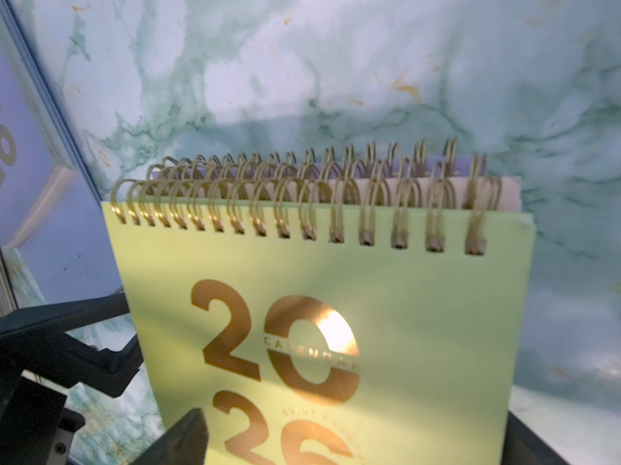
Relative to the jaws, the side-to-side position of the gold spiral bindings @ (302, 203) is 0.01 m to the left.
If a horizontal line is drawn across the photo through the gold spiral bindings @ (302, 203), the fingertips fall below it.
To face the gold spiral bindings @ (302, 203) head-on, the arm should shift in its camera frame up.
